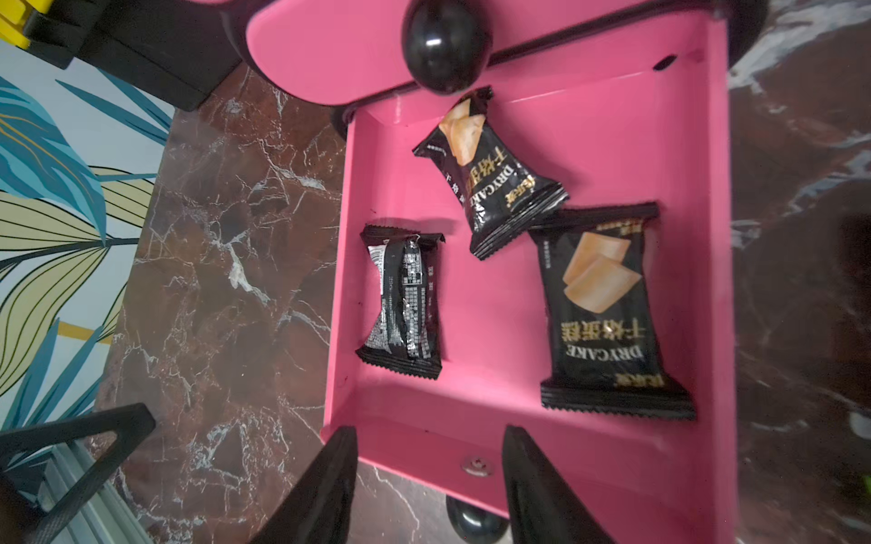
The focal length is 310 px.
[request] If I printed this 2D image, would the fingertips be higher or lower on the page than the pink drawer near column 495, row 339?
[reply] lower
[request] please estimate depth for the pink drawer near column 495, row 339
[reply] 16.3 centimeters
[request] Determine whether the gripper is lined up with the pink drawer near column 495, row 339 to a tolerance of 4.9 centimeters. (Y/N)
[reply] Y
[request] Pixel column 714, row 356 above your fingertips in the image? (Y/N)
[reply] Y
